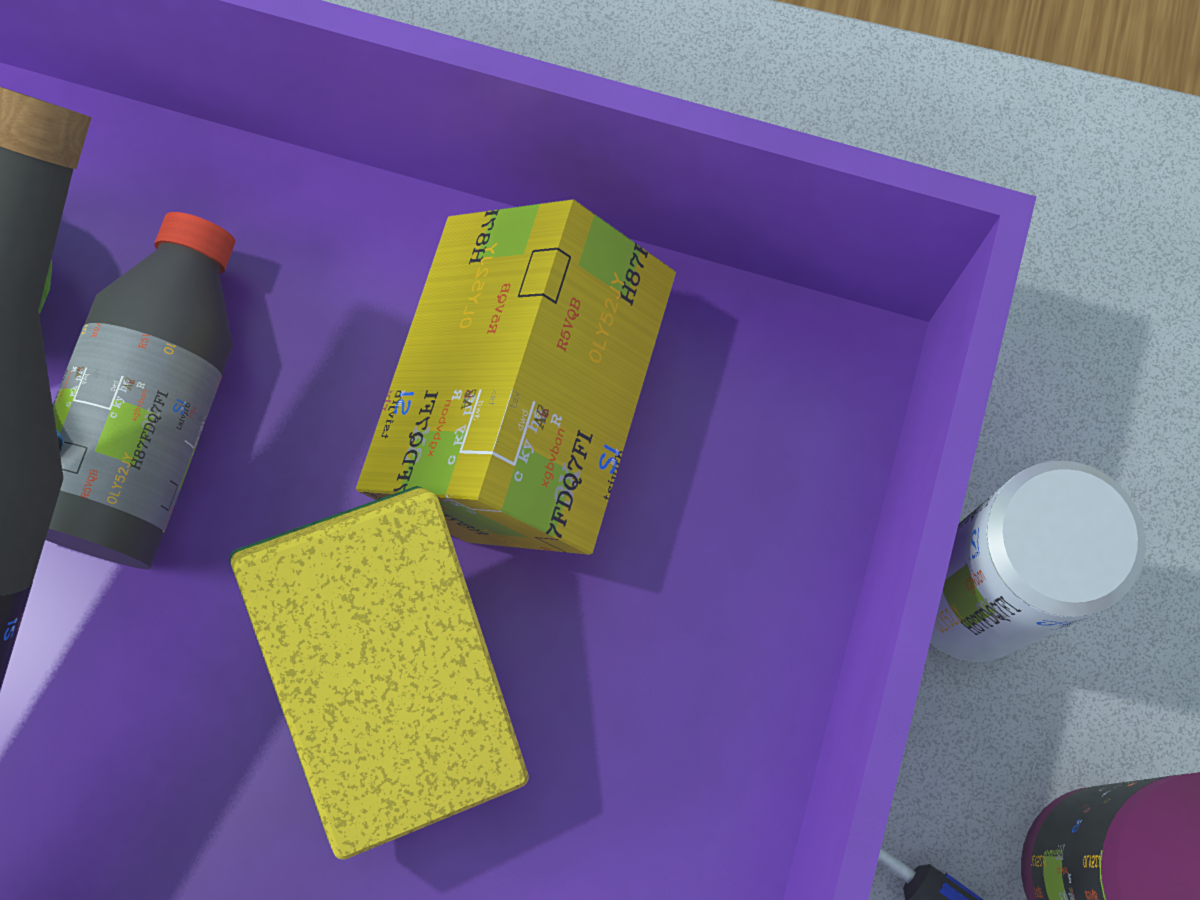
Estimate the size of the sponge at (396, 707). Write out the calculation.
Real size ~ 11.6 cm
Edges: (329, 516), (436, 821)
Size in pixels = sqrt((436 - 329)**2 + (821 - 516)**2) = 323 px
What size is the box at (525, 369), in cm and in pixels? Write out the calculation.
Real size ~ 14.2 cm
Edges: (467, 541), (581, 205)
Size in pixels = sqrt((581 - 467)**2 + (541 - 205)**2) = 355 px
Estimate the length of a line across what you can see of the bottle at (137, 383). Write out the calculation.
Real size ~ 5.6 cm
Edges: (70, 359), (209, 410)
Size in pixels = sqrt((209 - 70)**2 + (410 - 359)**2) = 148 px
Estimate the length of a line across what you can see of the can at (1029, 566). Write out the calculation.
Real size ~ 5.3 cm
Edges: (995, 492), (1059, 630)
Size in pixels = sqrt((1059 - 995)**2 + (630 - 492)**2) = 152 px
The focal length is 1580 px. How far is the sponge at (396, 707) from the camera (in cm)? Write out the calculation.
Distance = focal length * real size / size in pixels = 1580 * 11.6 / 323 = 56.7 cm
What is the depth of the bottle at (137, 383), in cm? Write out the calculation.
Distance = focal length * real size / size in pixels = 1580 * 5.6 / 148 = 59.8 cm
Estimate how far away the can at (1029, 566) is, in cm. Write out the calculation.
Distance = focal length * real size / size in pixels = 1580 * 5.3 / 152 = 55.1 cm
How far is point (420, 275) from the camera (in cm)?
68.2
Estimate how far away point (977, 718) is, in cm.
64.2
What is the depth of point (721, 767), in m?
0.633
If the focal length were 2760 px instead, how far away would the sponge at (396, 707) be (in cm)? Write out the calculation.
Distance = focal length * real size / size in pixels = 2760 * 11.6 / 323 = 99.1 cm
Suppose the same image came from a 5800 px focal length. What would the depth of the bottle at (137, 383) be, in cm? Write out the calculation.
Distance = focal length * real size / size in pixels = 5800 * 5.6 / 148 = 219.5 cm
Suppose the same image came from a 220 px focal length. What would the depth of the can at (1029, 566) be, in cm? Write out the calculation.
Distance = focal length * real size / size in pixels = 220 * 5.3 / 152 = 7.7 cm
